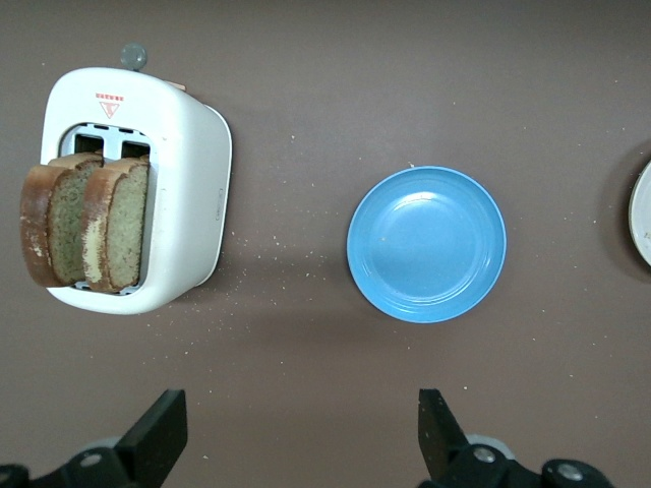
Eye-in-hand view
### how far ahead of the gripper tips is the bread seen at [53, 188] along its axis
12.9 cm

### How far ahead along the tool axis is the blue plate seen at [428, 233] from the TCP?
35.0 cm

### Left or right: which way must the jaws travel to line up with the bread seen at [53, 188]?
Left

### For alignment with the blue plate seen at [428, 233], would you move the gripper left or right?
Right

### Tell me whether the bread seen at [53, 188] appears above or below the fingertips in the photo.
Above

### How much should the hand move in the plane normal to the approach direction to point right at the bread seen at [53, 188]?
19.1 cm left, then 9.5 cm up

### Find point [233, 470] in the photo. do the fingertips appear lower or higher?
Higher

